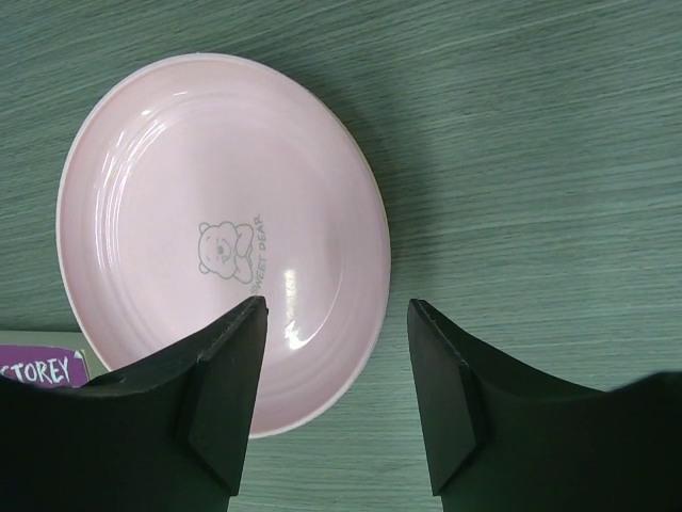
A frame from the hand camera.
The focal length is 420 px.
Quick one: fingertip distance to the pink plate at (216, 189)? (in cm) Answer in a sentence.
Measured from the fingertips, the pink plate is 11.6 cm away.

